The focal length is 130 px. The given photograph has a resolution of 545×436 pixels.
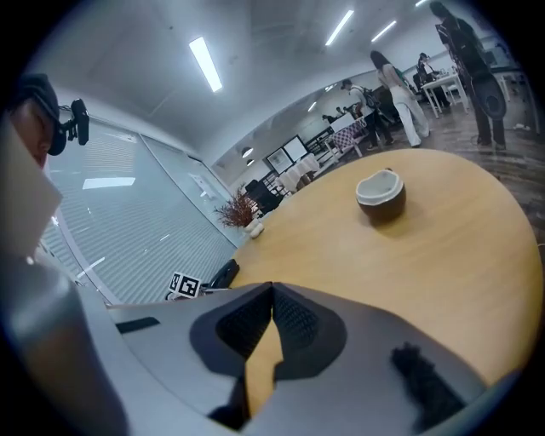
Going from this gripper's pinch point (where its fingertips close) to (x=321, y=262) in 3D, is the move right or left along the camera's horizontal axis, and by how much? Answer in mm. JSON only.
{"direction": "right", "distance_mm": 109}

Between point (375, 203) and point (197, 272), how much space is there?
93.4 cm

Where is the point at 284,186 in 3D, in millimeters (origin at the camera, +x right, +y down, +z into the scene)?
(229, -677, 2621)

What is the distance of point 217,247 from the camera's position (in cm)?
110.9

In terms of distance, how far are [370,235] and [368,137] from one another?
12.147ft

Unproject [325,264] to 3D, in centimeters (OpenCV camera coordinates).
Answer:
(10.7, 9.5, 24.8)

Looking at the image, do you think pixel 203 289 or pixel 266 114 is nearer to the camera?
pixel 203 289

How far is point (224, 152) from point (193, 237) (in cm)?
288.1

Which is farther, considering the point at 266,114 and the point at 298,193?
the point at 266,114

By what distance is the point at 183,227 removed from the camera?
2.882ft

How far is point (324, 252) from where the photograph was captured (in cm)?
27.8

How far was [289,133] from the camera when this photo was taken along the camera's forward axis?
360.4cm

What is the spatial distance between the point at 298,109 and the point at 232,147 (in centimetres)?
248.6

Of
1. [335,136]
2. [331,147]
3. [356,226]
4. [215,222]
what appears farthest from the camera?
[331,147]

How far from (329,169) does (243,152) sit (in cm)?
254.3

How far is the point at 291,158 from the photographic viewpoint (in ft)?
8.34

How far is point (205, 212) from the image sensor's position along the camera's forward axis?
4.379 feet

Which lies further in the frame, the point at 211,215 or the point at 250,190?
the point at 250,190

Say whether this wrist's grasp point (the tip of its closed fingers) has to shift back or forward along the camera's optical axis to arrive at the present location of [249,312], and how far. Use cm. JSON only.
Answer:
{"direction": "back", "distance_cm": 3.4}

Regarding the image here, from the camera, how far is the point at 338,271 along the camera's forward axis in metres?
0.21

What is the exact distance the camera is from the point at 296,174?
94.42 inches

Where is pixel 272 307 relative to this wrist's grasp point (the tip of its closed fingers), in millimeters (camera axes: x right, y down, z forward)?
(6, 22, -11)

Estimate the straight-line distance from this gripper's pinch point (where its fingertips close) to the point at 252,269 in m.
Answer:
0.36

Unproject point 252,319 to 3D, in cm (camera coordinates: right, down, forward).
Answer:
(-1.5, 6.9, 7.4)

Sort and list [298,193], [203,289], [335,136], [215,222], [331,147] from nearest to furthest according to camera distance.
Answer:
[203,289] < [298,193] < [215,222] < [335,136] < [331,147]

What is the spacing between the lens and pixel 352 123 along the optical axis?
2159 mm

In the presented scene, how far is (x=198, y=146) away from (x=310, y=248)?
3715 millimetres
